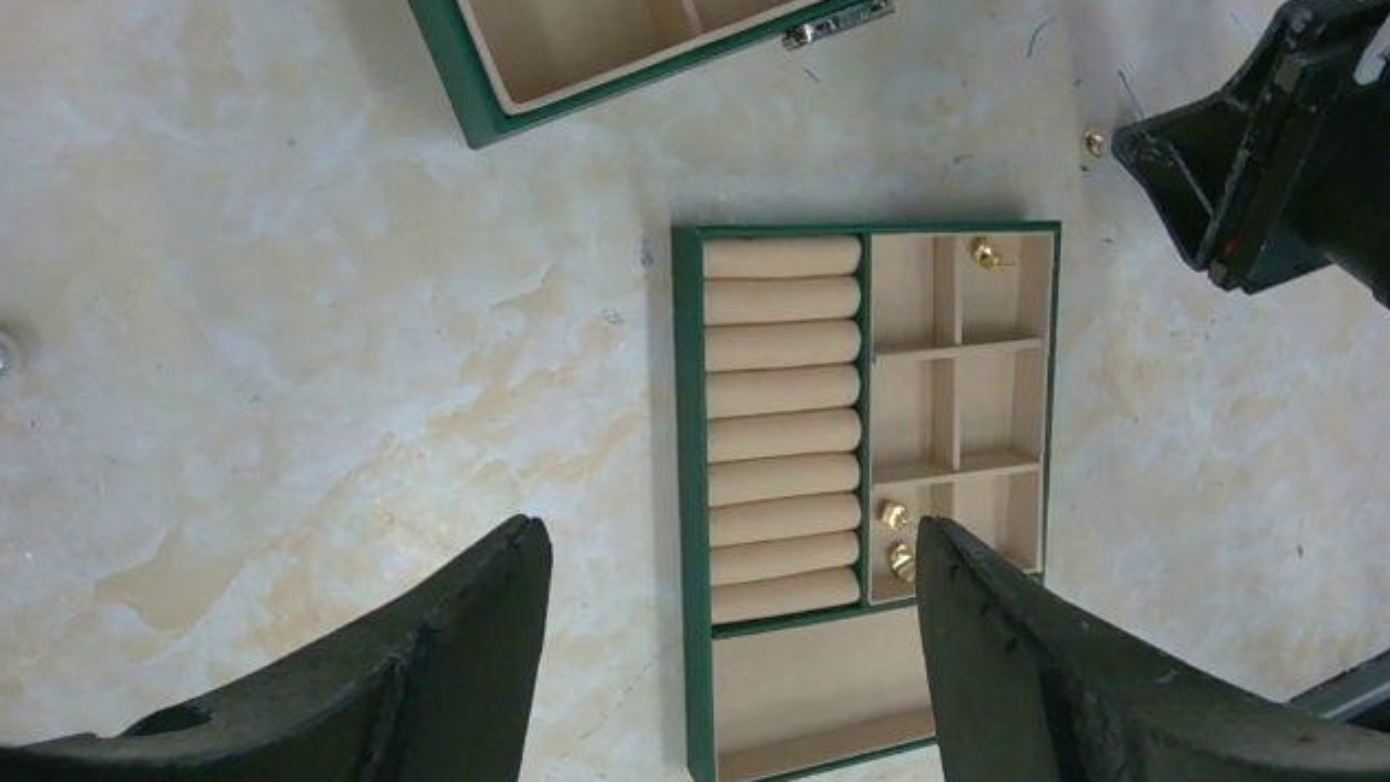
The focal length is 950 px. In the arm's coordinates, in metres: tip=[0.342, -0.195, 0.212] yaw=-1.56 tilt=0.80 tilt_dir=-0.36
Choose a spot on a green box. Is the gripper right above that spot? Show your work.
Green box: pixel (800, 642)
Going straight down, the gripper lands at: (531, 397)
Error right in the image: about 0.107 m
Error up in the image: about -0.106 m
Image right, in the arm's axes = (cos(yaw), sin(yaw)) = (cos(-1.56), sin(-1.56)) = (0.011, -1.000)
Image up, in the arm's axes = (-sin(yaw), cos(yaw)) = (1.000, 0.011)
Move = error right * image right + error up * image up = 0.107 * (0.011, -1.000) + (-0.106) * (1.000, 0.011) = (-0.105, -0.108) m
Goal = tip + move = (0.342, -0.195) + (-0.105, -0.108) = (0.237, -0.303) m
Distance to move = sqrt((-0.105)^2 + (-0.108)^2) = 0.151 m
Lined up (within 0.02 m)? 0.151 >= 0.02, so no
